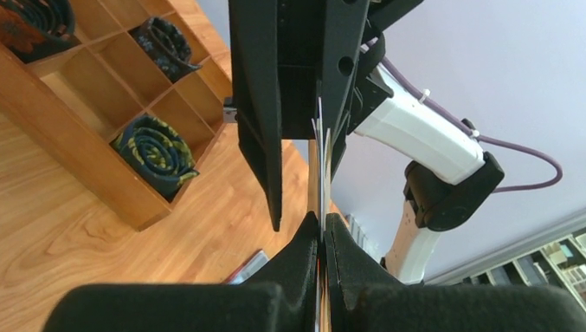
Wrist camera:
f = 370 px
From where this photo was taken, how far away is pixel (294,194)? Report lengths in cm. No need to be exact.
77 centimeters

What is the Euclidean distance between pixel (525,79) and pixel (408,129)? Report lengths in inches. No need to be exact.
24 inches

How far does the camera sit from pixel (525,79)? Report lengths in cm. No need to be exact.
80 centimeters

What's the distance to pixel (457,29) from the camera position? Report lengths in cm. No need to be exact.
79 centimeters

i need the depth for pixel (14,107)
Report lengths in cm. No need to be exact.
34 centimeters

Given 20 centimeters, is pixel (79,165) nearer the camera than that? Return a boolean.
false

